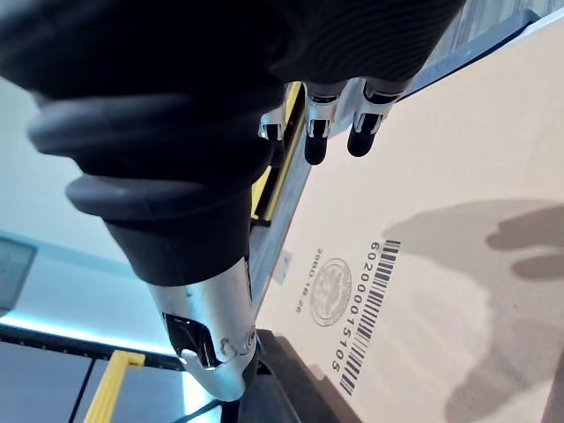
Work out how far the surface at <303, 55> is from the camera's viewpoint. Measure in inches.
2.5 in

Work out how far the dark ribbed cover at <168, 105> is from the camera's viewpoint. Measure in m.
0.043 m

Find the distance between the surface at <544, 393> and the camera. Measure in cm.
10.1 cm

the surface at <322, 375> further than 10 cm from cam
yes

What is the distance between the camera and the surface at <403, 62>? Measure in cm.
7.4 cm

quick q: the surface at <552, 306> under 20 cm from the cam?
yes

